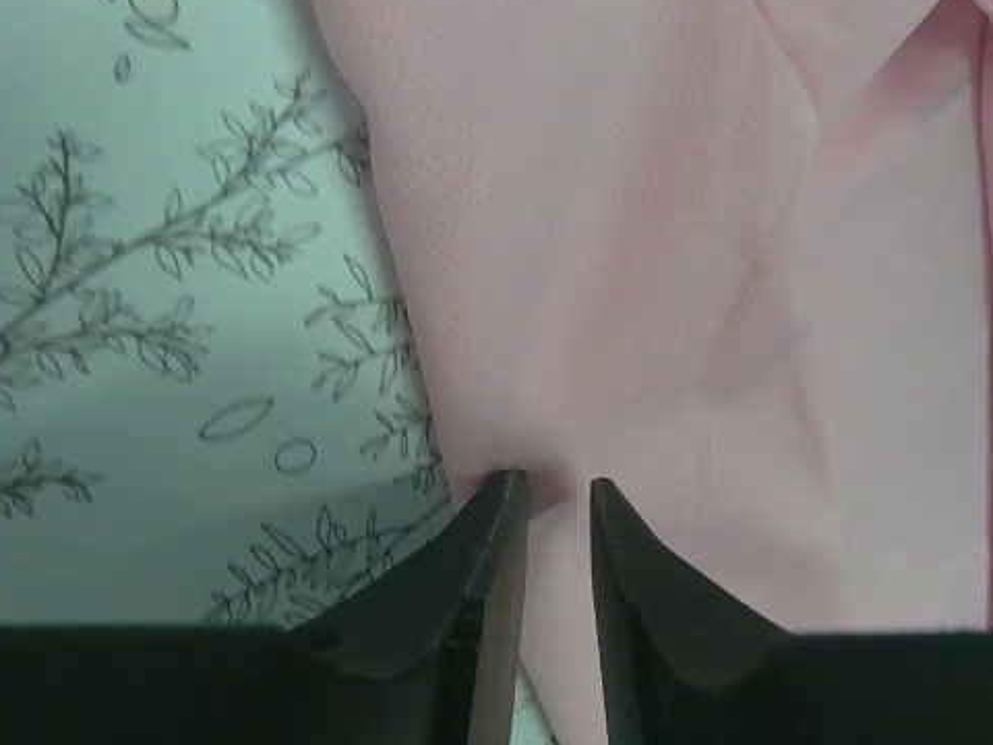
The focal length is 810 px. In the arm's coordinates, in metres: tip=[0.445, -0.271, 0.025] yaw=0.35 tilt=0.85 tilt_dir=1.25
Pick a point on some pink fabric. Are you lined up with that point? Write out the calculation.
Pink fabric: pixel (774, 232)
Going straight down, the gripper lands at: (542, 487)
Gap right in the picture: about 0.057 m
Gap up in the picture: about 0.045 m
Picture right, in the arm's axes = (cos(yaw), sin(yaw)) = (cos(0.35), sin(0.35)) = (0.939, 0.343)
Picture up, in the arm's axes = (-sin(yaw), cos(yaw)) = (-0.343, 0.939)
Move = gap right * picture right + gap up * picture up = 0.057 * (0.939, 0.343) + 0.045 * (-0.343, 0.939) = (0.038, 0.062) m
New position = tip + move = (0.445, -0.271) + (0.038, 0.062) = (0.483, -0.209) m
Length of the move = sqrt(0.038^2 + 0.062^2) = 0.073 m
Lined up (within 0.02 m)? 0.073 >= 0.02, so no
